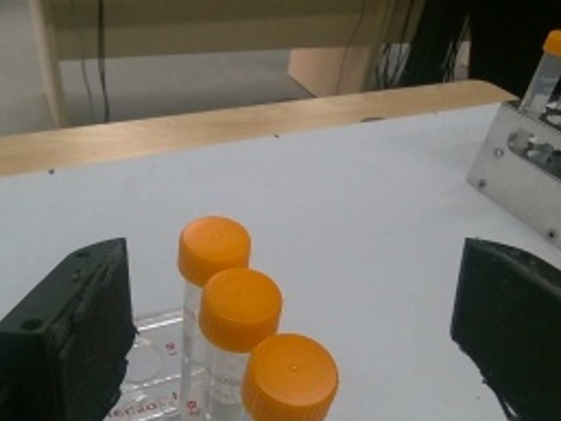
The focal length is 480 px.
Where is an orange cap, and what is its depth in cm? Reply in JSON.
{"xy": [291, 374], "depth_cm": 10.4}
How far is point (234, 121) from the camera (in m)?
0.499
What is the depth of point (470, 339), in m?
0.098
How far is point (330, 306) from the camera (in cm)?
28.9
